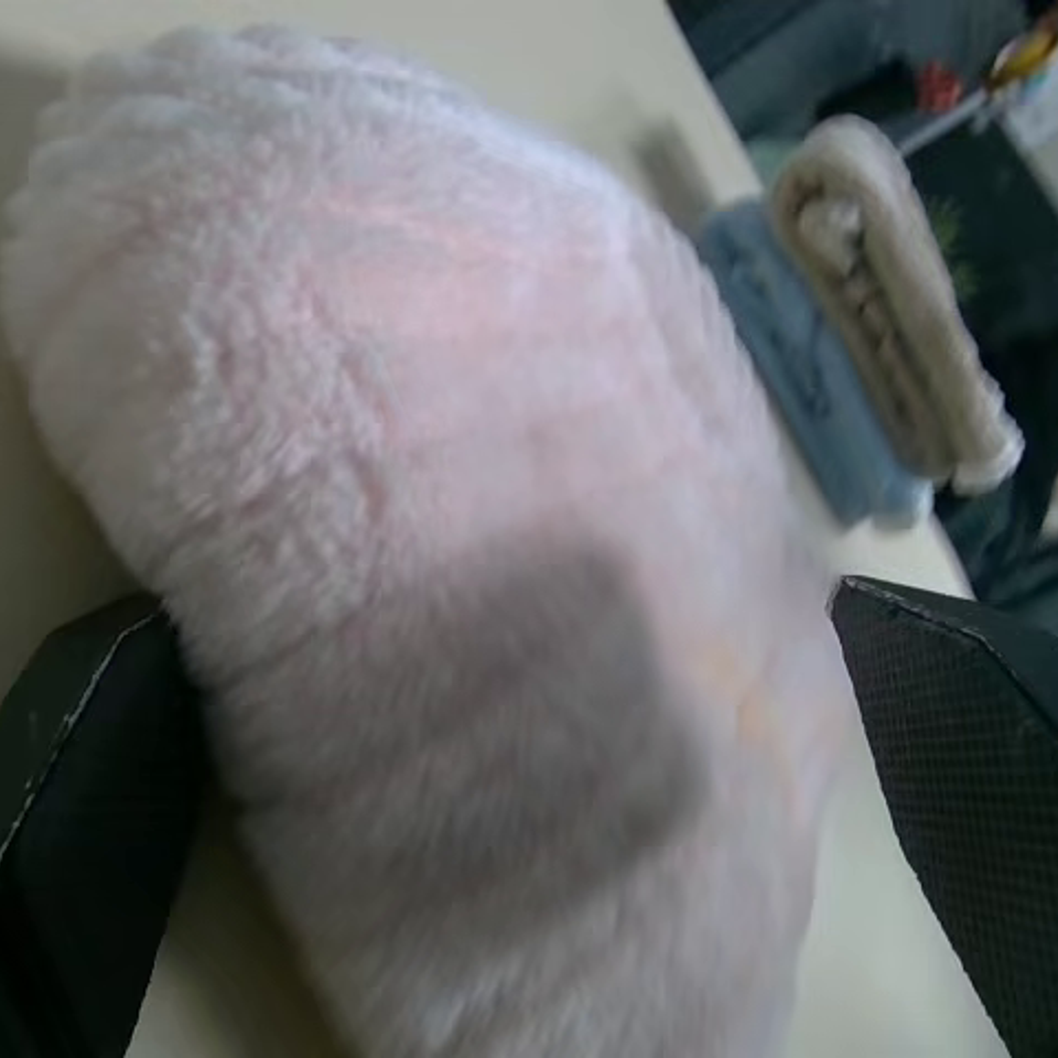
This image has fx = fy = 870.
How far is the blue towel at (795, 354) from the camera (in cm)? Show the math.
True span ≈ 16.2 cm
Endpoints: (712, 216), (897, 524)
Span in pixels = √((897 − 712)² + (524 − 216)²) = 359 px
Distance = focal length × true span ÷ span in pixels = 870 × 16.2 ÷ 359 = 39.3 cm
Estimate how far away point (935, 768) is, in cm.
8.3
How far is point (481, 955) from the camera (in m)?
0.077
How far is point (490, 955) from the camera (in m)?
0.077
